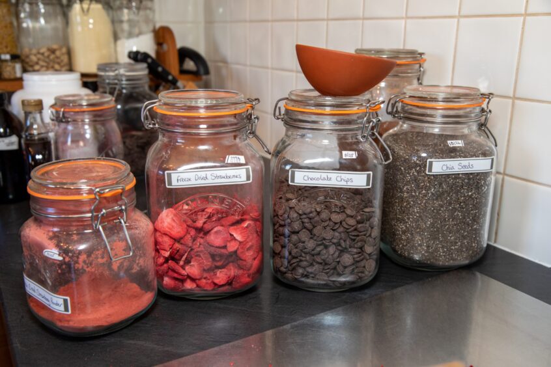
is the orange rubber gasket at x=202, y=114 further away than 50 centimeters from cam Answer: yep
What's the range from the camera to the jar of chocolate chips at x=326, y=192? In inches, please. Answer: 35.5 inches
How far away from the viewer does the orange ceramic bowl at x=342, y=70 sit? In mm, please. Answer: 909 millimeters
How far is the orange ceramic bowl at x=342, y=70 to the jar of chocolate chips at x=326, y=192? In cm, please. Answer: 14.5 centimeters
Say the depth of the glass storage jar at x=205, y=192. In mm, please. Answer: 901 millimeters
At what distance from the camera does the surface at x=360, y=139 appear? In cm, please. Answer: 92.4 centimeters
